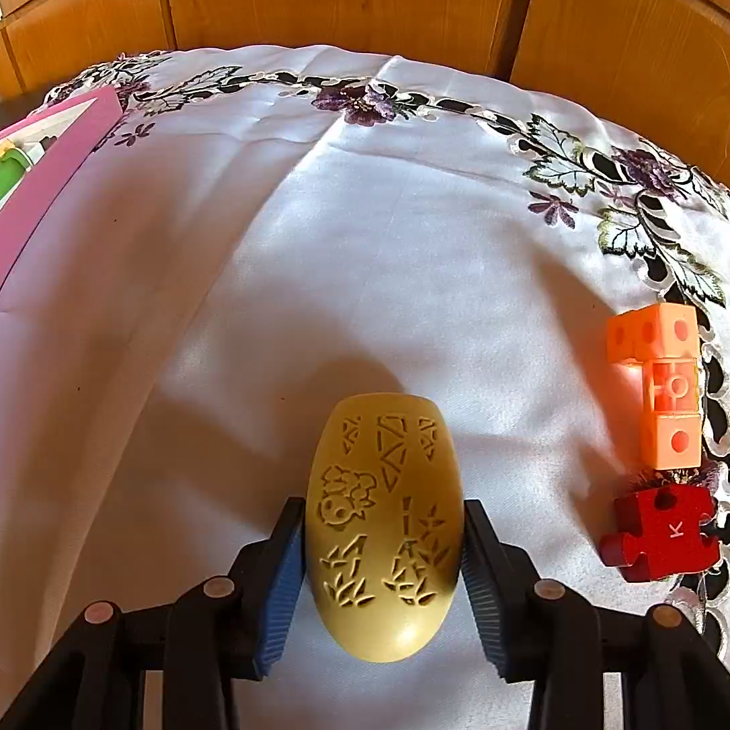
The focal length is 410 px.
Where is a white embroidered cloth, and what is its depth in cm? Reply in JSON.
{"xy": [270, 247], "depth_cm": 16.1}
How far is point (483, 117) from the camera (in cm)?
22.4
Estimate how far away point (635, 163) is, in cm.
22.5
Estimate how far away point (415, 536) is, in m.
0.098
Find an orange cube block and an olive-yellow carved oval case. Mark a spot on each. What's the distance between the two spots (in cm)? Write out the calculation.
Orange cube block: at (655, 333), depth ~ 12.2 cm
Olive-yellow carved oval case: at (382, 493), depth ~ 10.3 cm
Gap across the image ~ 10.7 cm
Depth gap = 12.2 - 10.3 = 1.9 cm
Distance = sqrt(gap across the image**2 + depth gap**2) = sqrt(10.7**2 + 1.9**2) = 10.9 cm
